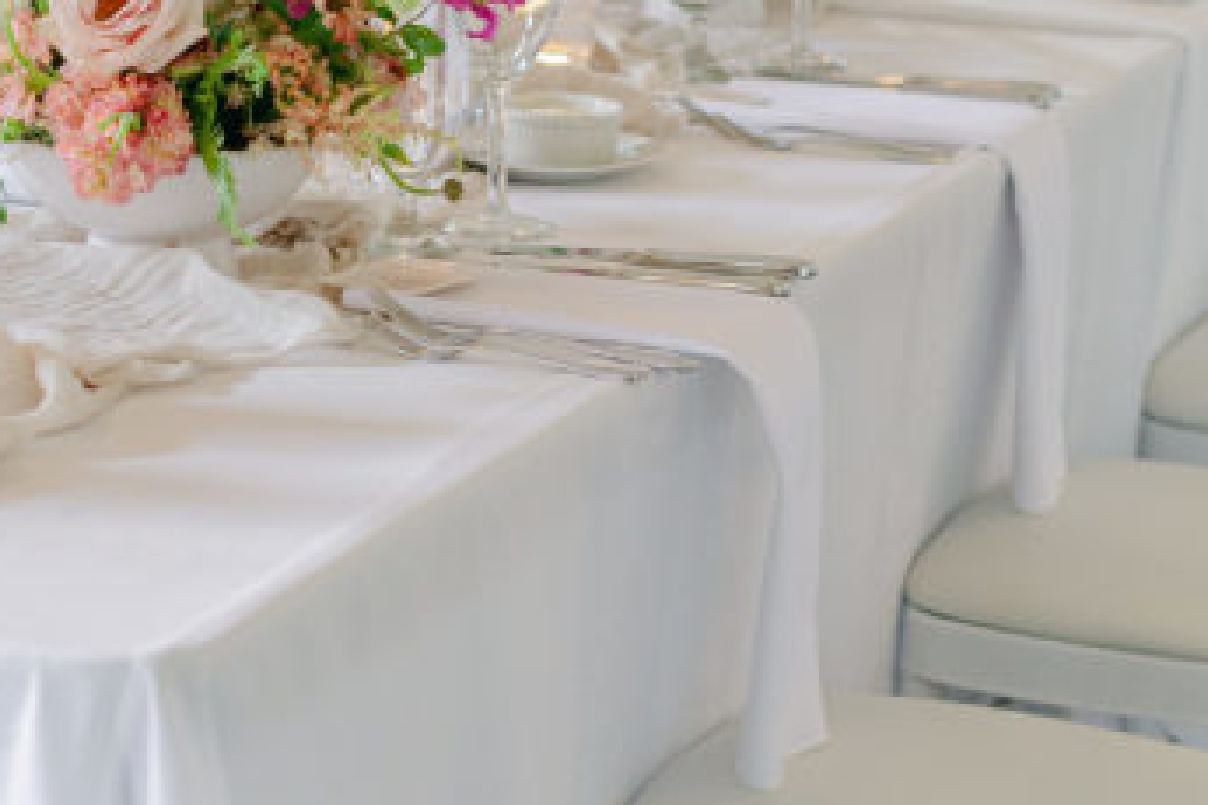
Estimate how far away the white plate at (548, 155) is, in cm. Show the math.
Endpoints: (469, 140), (645, 166)
True size ≈ 13.3 cm
Apparent size = √((645 - 469)² + (166 - 140)²) = 178 px
Focal length ≈ 3990 px
Depth = focal length · true size / apparent size = 3990 · 13.3 / 178 = 298.1 cm
